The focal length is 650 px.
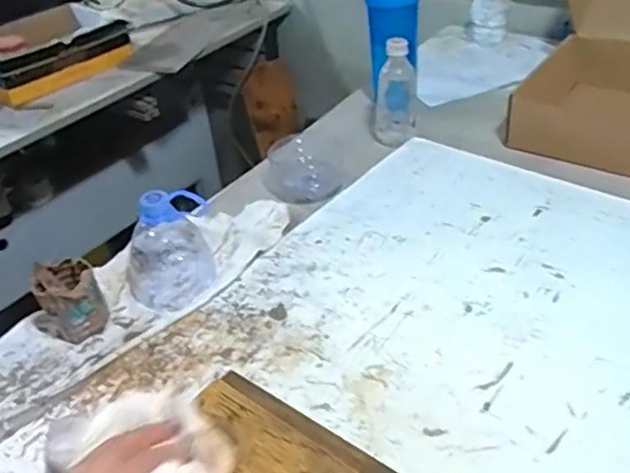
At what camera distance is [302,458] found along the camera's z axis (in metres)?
0.452

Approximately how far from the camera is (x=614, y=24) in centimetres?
109.5

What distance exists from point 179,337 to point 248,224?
19.7cm

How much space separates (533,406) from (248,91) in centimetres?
139.1

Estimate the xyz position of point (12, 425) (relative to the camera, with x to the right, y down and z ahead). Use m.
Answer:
(-0.301, 0.188, 0.646)

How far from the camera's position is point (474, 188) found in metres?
0.907

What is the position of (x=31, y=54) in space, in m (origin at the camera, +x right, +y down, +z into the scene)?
(-0.601, -0.385, 1.378)

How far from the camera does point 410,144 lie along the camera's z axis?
1.015 metres

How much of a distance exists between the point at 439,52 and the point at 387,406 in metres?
0.895

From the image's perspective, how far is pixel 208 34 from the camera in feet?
5.242

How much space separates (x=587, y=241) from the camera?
2.604 feet

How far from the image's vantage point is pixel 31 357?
2.360ft

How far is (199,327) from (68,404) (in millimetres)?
156

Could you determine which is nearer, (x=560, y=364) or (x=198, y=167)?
(x=560, y=364)

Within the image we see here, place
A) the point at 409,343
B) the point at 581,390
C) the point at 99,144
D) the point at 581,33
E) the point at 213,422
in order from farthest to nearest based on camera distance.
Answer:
the point at 99,144, the point at 581,33, the point at 409,343, the point at 581,390, the point at 213,422

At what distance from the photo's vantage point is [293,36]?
176.1 centimetres

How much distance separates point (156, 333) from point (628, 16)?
0.917 m

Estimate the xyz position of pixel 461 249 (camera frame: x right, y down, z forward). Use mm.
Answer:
(180, 16, 800)

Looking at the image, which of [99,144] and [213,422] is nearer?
[213,422]

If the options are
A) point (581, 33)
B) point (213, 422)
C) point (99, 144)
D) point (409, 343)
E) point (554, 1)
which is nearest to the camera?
point (213, 422)

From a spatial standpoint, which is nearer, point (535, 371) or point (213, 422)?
point (213, 422)

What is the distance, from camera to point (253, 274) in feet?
2.601

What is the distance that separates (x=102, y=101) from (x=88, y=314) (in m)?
0.811
